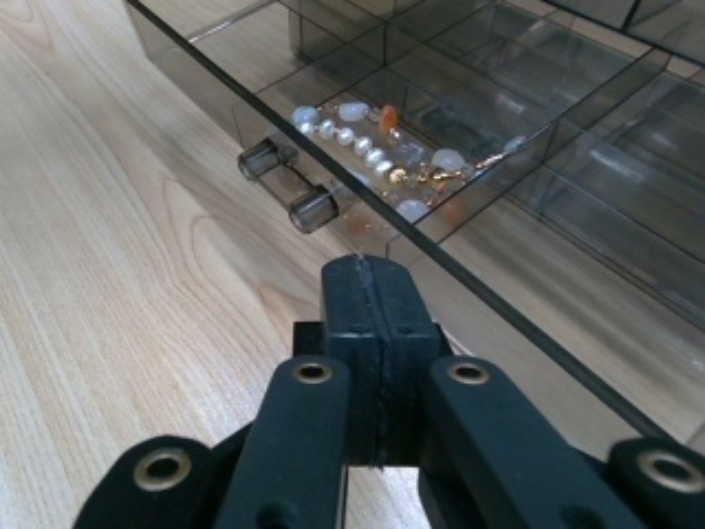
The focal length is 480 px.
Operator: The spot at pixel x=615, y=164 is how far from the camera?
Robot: That's 20.6 centimetres.
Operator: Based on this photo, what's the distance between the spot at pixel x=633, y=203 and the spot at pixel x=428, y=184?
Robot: That's roughly 10.1 centimetres.
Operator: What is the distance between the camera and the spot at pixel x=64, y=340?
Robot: Approximately 14.9 centimetres.
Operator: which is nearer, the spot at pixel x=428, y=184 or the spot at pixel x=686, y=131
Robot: The spot at pixel x=428, y=184 is closest.
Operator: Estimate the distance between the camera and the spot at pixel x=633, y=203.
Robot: Around 19.2 centimetres.
